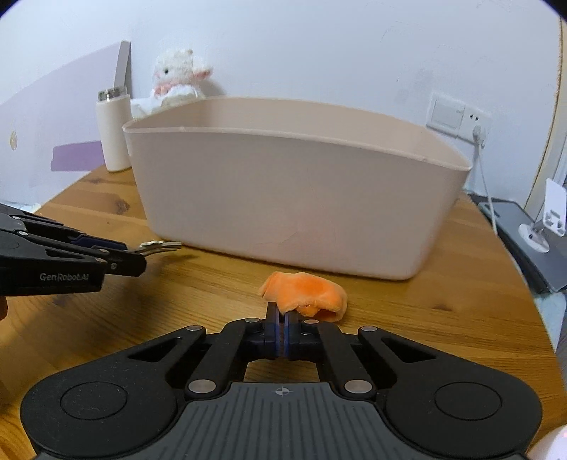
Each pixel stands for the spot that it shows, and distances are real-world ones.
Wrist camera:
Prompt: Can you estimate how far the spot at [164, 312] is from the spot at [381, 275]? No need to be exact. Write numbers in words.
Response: Seven inches

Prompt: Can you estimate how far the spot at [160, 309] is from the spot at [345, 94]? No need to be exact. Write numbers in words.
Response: Twenty-two inches

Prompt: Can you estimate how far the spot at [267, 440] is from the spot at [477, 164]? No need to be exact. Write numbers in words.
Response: Twenty-nine inches

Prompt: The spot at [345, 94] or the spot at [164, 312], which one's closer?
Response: The spot at [164, 312]

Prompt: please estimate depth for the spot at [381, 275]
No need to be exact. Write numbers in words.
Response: Eight inches

